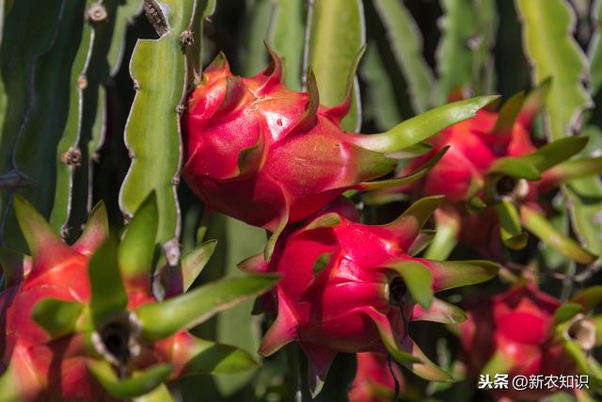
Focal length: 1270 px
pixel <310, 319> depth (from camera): 68.2 centimetres
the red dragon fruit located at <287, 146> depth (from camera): 68.7 centimetres
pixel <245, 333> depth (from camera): 91.3 centimetres
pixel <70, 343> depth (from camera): 60.8 centimetres
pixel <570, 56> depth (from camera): 94.2 centimetres
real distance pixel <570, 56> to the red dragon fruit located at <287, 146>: 33.8 centimetres
